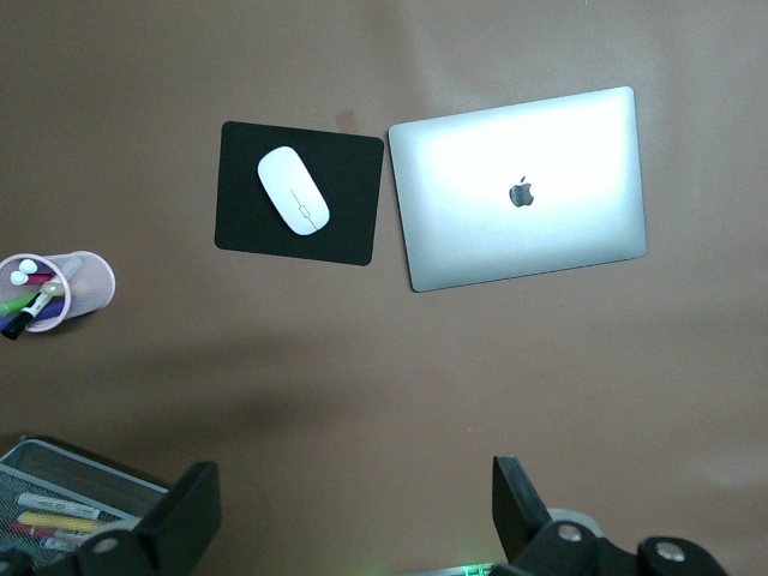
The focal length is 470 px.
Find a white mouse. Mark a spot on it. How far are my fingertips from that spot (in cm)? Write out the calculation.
Where the fingertips would meet: pixel (358, 469), depth: about 16.4 cm
White mouse: pixel (297, 198), depth: about 57.8 cm
Forward = object depth - fingertip depth = 57.8 - 16.4 = 41.4 cm
Right of the fingertips: about -10.2 cm
Down from the fingertips: about -18.0 cm
Total distance = sqrt(forward^2 + right^2 + down^2) = sqrt(41.4^2 + (-10.2)^2 + (-18.0)^2) = 46.3 cm
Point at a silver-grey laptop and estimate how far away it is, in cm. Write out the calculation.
Position in the image: (523, 189)
Edges: (399, 209), (639, 170)
Size in pixels = sqrt((639 - 399)^2 + (209 - 170)^2) = 243 px
Actual size: about 30.2 cm
Distance = focal length * actual size / size in pixels = 470 * 30.2 / 243 = 58.4 cm
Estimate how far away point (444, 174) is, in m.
0.582
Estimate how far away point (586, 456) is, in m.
0.637
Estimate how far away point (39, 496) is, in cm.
61.2
